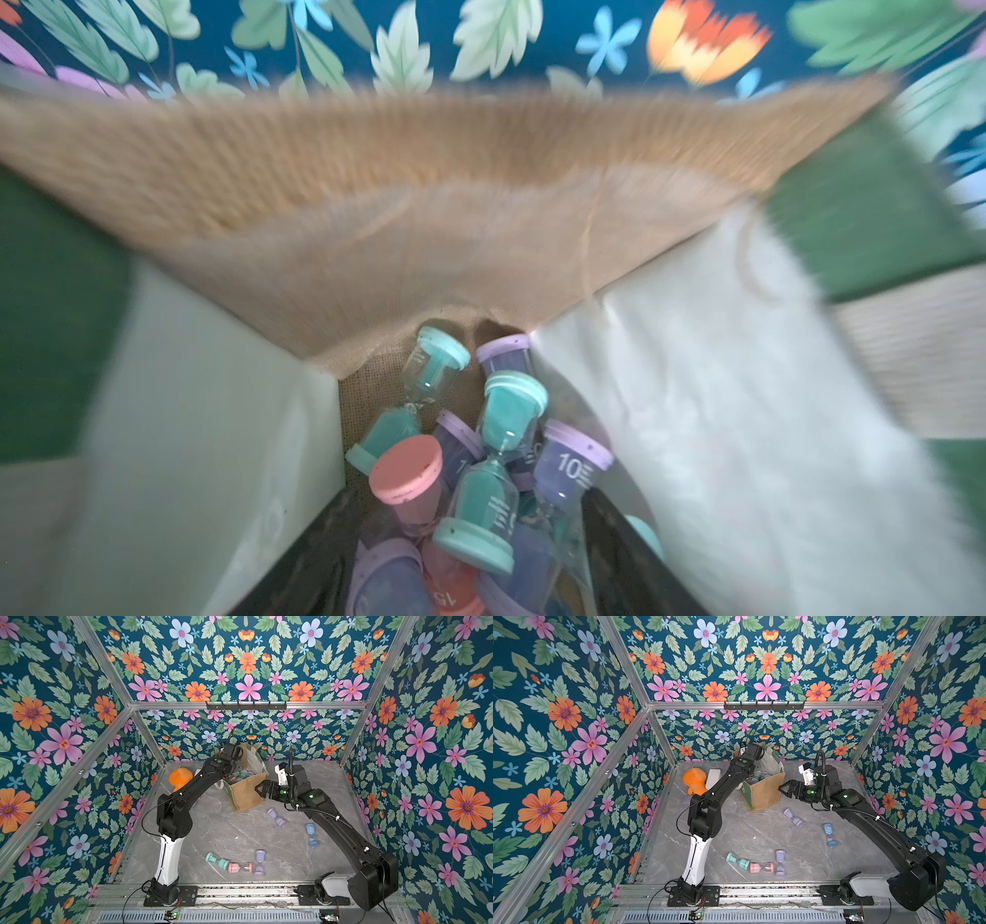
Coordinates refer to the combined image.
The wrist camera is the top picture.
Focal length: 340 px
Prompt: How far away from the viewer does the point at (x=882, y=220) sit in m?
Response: About 0.085 m

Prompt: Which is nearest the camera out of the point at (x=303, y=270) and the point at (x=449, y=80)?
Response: The point at (x=303, y=270)

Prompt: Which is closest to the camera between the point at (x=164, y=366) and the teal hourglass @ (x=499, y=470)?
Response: The point at (x=164, y=366)

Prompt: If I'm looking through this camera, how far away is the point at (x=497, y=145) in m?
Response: About 0.064 m

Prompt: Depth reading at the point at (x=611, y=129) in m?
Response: About 0.067 m

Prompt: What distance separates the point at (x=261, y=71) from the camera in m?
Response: About 0.263 m

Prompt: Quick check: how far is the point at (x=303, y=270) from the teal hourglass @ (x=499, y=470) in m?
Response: About 0.153 m

